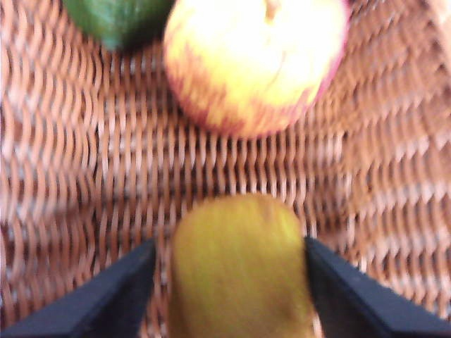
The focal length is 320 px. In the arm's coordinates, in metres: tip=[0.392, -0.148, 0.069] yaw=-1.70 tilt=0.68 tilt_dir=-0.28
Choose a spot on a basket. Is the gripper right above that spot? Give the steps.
Basket: pixel (85, 182)
Spot straight below the gripper: (233, 246)
Error right in the image ~ -0.064 m
Error up in the image ~ 0.030 m
Image right, in the arm's axes = (cos(yaw), sin(yaw)) = (cos(-1.70), sin(-1.70)) = (-0.129, -0.992)
Image up, in the arm's axes = (-sin(yaw), cos(yaw)) = (0.992, -0.129)
Move = error right * image right + error up * image up = -0.064 * (-0.129, -0.992) + 0.030 * (0.992, -0.129) = (0.038, 0.060) m
Target = tip + move = (0.392, -0.148) + (0.038, 0.060) = (0.430, -0.088) m
Distance to move = sqrt(0.038**2 + 0.060**2) = 0.071 m
Lined up (within 0.02 m)? 0.071 >= 0.02, so no
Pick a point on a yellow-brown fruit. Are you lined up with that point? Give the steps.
Yellow-brown fruit: pixel (239, 271)
Spot straight below the gripper: (233, 246)
Error right in the image ~ 0.000 m
Error up in the image ~ -0.009 m
Image right, in the arm's axes = (cos(yaw), sin(yaw)) = (cos(-1.70), sin(-1.70)) = (-0.129, -0.992)
Image up, in the arm's axes = (-sin(yaw), cos(yaw)) = (0.992, -0.129)
Move = error right * image right + error up * image up = 0.000 * (-0.129, -0.992) + (-0.009) * (0.992, -0.129) = (-0.009, 0.001) m
Target = tip + move = (0.392, -0.148) + (-0.009, 0.001) = (0.383, -0.147) m
Distance to move = sqrt((-0.009)**2 + 0.001**2) = 0.009 m
Lined up (within 0.02 m)? 0.009 < 0.02, so yes
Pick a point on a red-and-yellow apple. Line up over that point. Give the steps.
Red-and-yellow apple: pixel (254, 63)
Spot straight below the gripper: (233, 246)
Error right in the image ~ 0.003 m
Error up in the image ~ 0.056 m
Image right, in the arm's axes = (cos(yaw), sin(yaw)) = (cos(-1.70), sin(-1.70)) = (-0.129, -0.992)
Image up, in the arm's axes = (-sin(yaw), cos(yaw)) = (0.992, -0.129)
Move = error right * image right + error up * image up = 0.003 * (-0.129, -0.992) + 0.056 * (0.992, -0.129) = (0.055, -0.010) m
Target = tip + move = (0.392, -0.148) + (0.055, -0.010) = (0.447, -0.158) m
Distance to move = sqrt(0.055**2 + (-0.010)**2) = 0.056 m
Lined up before moving (within 0.02 m)? 0.056 >= 0.02, so no
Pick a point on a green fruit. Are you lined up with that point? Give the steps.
Green fruit: pixel (115, 21)
Spot straight below the gripper: (233, 246)
Error right in the image ~ -0.050 m
Error up in the image ~ 0.092 m
Image right, in the arm's axes = (cos(yaw), sin(yaw)) = (cos(-1.70), sin(-1.70)) = (-0.129, -0.992)
Image up, in the arm's axes = (-sin(yaw), cos(yaw)) = (0.992, -0.129)
Move = error right * image right + error up * image up = -0.050 * (-0.129, -0.992) + 0.092 * (0.992, -0.129) = (0.098, 0.038) m
Target = tip + move = (0.392, -0.148) + (0.098, 0.038) = (0.490, -0.110) m
Distance to move = sqrt(0.098**2 + 0.038**2) = 0.105 m
Lined up (within 0.02 m)? 0.105 >= 0.02, so no
